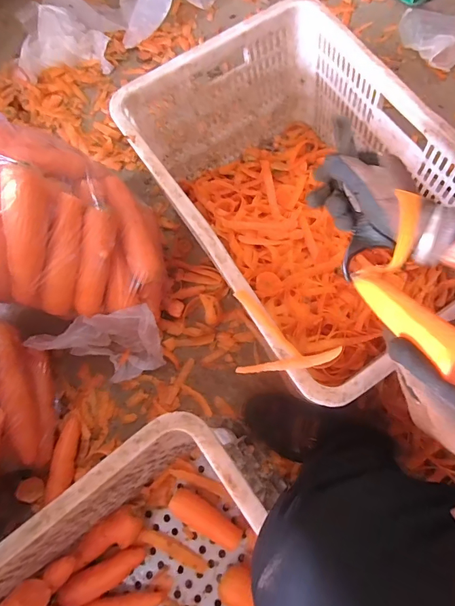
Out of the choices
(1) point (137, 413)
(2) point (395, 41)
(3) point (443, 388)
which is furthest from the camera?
(2) point (395, 41)

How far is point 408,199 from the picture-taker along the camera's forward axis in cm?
31.3

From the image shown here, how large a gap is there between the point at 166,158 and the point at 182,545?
61.8 cm

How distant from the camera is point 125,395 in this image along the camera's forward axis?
727 mm

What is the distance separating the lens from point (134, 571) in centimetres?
63.4

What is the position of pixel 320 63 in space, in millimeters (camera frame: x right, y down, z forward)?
(163, -415, 629)

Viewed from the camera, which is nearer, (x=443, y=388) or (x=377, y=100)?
(x=443, y=388)

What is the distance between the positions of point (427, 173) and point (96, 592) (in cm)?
76.2

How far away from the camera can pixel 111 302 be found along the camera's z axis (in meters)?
0.672

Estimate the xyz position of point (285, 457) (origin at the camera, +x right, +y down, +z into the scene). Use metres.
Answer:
(0.099, 0.239, 0.645)

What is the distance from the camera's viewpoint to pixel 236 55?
1.947 ft

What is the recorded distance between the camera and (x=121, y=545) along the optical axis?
0.620 m

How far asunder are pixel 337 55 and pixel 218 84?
0.193 meters

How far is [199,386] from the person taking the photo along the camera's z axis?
710 millimetres

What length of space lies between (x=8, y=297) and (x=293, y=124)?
0.604 meters

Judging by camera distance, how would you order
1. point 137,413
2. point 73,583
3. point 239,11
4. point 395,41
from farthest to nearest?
point 239,11 → point 395,41 → point 137,413 → point 73,583

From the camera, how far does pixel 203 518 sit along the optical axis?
24.44 inches

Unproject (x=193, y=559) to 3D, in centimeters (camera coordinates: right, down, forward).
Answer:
(-4.2, 37.0, 62.9)

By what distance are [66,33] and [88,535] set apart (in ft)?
3.248

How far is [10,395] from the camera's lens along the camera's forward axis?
0.629 metres

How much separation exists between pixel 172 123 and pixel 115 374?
0.434 m

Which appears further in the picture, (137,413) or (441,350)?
(137,413)

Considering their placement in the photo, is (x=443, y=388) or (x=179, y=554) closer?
(x=443, y=388)
